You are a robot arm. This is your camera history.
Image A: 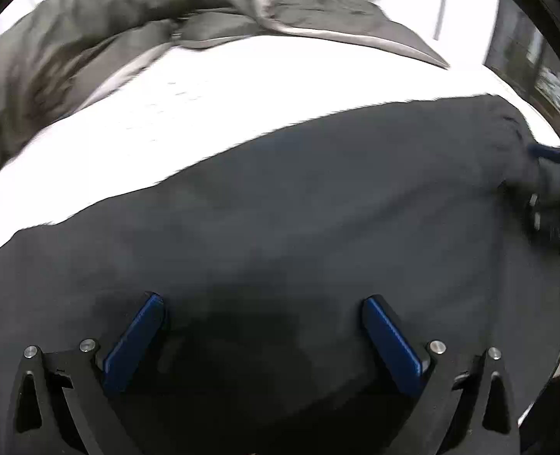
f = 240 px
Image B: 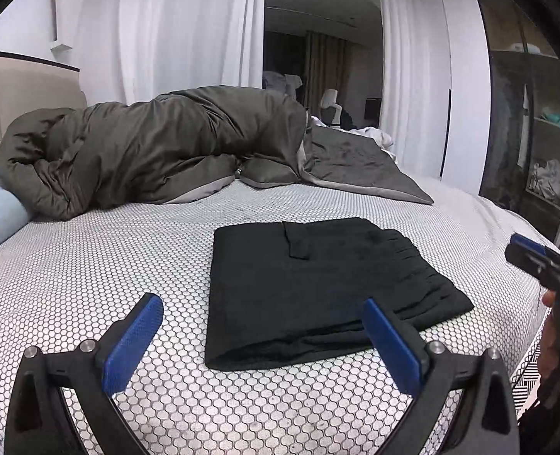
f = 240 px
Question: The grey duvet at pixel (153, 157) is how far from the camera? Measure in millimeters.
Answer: 567

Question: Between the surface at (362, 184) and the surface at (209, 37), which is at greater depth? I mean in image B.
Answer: surface at (209, 37)

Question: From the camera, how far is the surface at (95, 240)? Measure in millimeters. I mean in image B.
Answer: 376

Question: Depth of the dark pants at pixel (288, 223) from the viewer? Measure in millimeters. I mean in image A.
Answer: 138

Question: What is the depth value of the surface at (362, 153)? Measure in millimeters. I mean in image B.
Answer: 986

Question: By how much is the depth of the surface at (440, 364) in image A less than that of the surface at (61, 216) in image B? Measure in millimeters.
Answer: 388

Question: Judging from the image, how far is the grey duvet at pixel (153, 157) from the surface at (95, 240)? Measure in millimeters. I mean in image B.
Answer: 290

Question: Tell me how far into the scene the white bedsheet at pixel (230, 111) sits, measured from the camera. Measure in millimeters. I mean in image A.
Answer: 218

